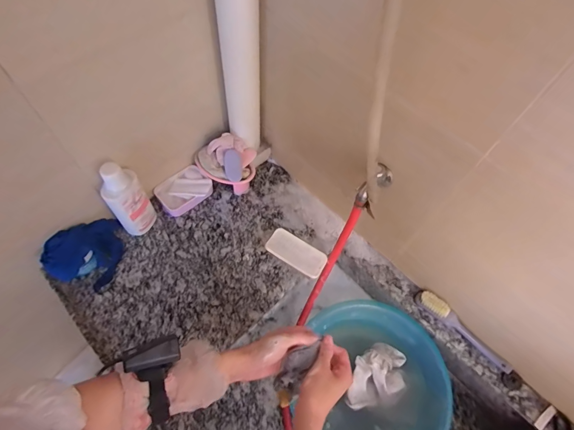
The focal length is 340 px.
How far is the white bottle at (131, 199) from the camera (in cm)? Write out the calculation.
Edges: (106, 162), (144, 233)
Physical span parallel to the image plane ≈ 17.4 cm
Apparent span = √((144 - 106)² + (233 - 162)²) = 81 px
Distance from the camera = focal length · physical span / apparent span = 340 · 17.4 / 81 = 73.0 cm
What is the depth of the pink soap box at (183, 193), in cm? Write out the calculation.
Edges: (163, 208), (210, 178)
Physical span parallel to the image plane ≈ 14.1 cm
Apparent span = √((210 - 163)² + (208 - 178)²) = 56 px
Distance from the camera = focal length · physical span / apparent span = 340 · 14.1 / 56 = 85.6 cm
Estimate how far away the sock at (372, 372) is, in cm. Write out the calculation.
Edges: (376, 343), (376, 407)
Physical span parallel to the image plane ≈ 15.2 cm
Apparent span = 407 - 343 = 64 px
Distance from the camera = focal length · physical span / apparent span = 340 · 15.2 / 64 = 80.8 cm
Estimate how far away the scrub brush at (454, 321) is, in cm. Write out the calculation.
Edges: (416, 293), (513, 369)
Physical span parallel to the image plane ≈ 26.7 cm
Apparent span = √((513 - 416)² + (369 - 293)²) = 123 px
Distance from the camera = focal length · physical span / apparent span = 340 · 26.7 / 123 = 73.8 cm
